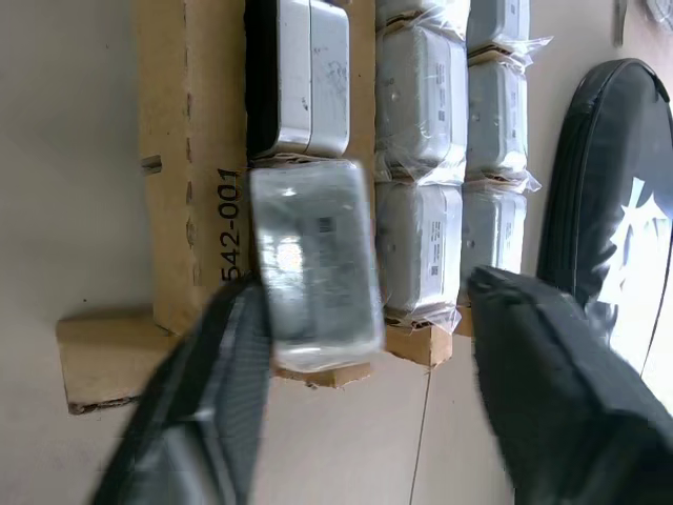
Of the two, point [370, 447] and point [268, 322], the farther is point [370, 447].
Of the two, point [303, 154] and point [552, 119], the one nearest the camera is point [303, 154].
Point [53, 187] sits 10.6 cm from the camera.
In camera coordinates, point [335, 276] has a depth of 9.2 cm.
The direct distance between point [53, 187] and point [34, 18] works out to 4.1 cm.
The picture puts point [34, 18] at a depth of 10.1 cm.
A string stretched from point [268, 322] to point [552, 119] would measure 26.5 cm.
